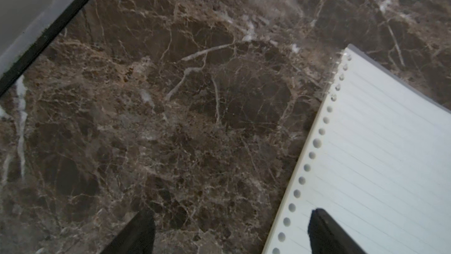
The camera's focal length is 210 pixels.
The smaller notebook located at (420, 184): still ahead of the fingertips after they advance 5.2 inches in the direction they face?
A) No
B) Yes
A)
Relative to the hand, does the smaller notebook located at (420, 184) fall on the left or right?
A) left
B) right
B)
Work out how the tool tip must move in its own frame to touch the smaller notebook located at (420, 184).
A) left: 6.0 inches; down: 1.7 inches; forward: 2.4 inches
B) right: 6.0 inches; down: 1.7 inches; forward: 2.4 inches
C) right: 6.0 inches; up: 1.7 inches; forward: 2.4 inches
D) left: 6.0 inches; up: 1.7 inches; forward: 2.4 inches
B)
